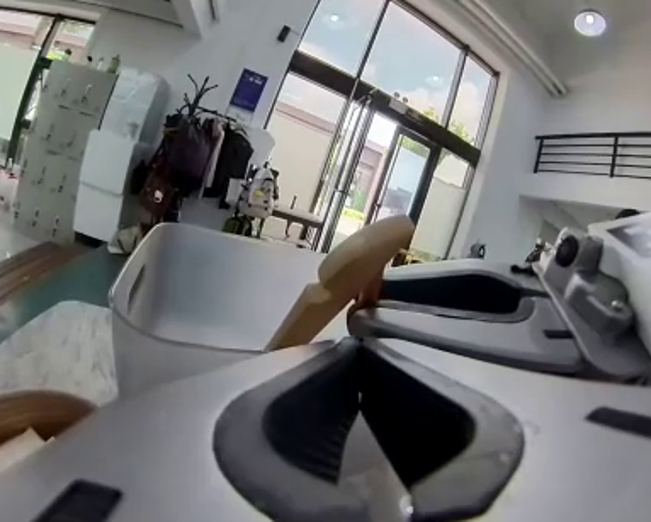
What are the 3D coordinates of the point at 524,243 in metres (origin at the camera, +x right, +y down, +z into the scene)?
(4.145, -0.207, 4.503)

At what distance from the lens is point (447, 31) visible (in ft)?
9.852

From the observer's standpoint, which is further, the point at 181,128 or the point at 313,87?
the point at 313,87

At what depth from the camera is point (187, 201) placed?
2728mm

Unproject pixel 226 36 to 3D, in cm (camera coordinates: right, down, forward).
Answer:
(-123.4, -251.0, 221.5)

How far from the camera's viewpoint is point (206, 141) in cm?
205.6

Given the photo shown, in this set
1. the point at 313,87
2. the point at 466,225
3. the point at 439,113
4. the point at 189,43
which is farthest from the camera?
the point at 466,225

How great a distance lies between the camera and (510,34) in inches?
101.98

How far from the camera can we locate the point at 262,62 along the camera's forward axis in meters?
2.432

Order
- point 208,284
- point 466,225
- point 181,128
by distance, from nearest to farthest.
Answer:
point 208,284, point 181,128, point 466,225

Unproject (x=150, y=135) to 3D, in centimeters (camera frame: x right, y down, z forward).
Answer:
(-186.5, -121.8, 223.6)

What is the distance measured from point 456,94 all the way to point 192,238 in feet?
15.659

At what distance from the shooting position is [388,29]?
2821 mm

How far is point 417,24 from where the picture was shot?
288.9 centimetres

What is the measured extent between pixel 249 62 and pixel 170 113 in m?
1.069

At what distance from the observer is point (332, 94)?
300.1 cm

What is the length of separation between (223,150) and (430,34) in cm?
383.1

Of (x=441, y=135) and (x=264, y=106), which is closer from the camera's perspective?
(x=264, y=106)

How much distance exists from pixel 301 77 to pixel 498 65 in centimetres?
383.3

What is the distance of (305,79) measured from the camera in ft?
9.310

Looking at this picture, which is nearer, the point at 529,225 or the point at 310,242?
the point at 310,242

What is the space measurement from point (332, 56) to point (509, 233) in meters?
4.468

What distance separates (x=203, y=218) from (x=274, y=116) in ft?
5.066
